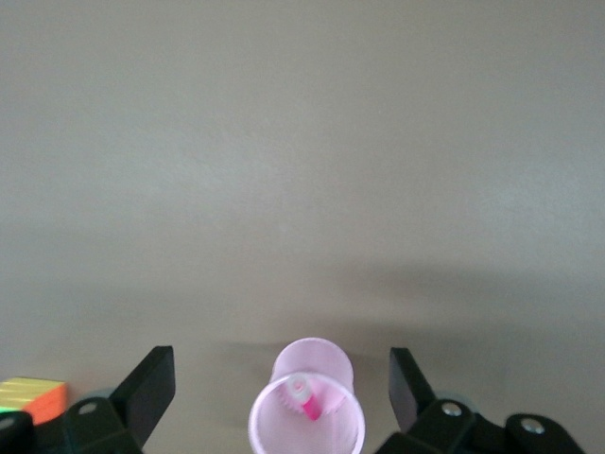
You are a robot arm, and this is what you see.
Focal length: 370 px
i need the depth for the spot at (190, 413)
Round it. Answer: 39 cm
Is distance camera to the colour cube near (33, 398) smaller than 53 cm? (yes/no) Answer: yes
Depth to the cup near (307, 424), please. Round it. Answer: 36 cm
What is the depth value of the spot at (398, 359)? Round it. Answer: 14 cm
